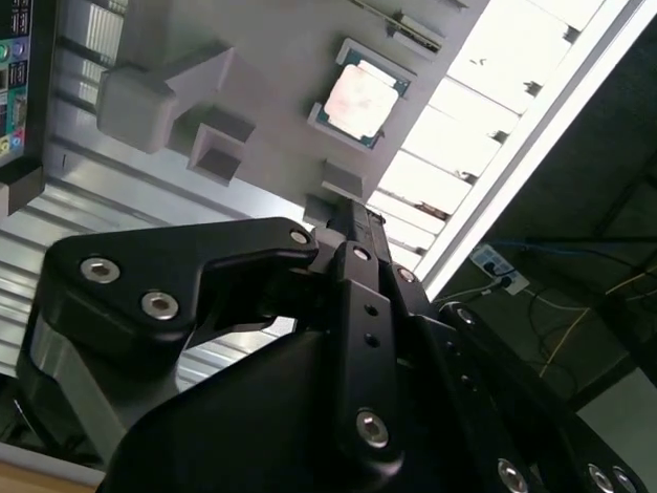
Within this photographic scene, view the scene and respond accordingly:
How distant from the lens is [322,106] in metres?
0.30

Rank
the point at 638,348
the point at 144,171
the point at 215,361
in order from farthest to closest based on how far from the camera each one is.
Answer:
1. the point at 638,348
2. the point at 215,361
3. the point at 144,171

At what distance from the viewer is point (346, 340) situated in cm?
7.9

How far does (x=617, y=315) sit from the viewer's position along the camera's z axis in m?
1.33

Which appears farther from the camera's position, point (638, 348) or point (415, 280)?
point (638, 348)

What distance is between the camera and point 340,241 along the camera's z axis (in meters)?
0.14

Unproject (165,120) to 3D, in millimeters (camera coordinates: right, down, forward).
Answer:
(-73, -56, 184)

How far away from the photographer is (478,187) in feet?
1.14

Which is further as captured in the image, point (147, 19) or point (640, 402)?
point (640, 402)

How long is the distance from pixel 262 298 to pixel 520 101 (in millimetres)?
286

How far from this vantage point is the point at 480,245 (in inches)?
50.93

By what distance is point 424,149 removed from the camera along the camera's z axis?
0.33 metres

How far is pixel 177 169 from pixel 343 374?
1.046 ft

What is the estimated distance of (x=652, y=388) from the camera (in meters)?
1.46

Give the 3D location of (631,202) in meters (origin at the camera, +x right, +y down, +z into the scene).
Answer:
(0.887, -0.127, 1.200)

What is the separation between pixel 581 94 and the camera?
0.30m

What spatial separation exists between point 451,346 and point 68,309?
0.249ft

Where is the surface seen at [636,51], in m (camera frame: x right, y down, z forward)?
(0.757, -0.478, 1.008)

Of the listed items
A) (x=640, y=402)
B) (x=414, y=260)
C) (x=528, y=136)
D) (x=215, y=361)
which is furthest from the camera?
(x=640, y=402)

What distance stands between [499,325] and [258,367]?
1.58m

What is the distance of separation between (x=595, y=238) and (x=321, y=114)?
3.852ft

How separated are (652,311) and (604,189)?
1.808ft

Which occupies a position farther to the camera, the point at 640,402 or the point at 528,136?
the point at 640,402
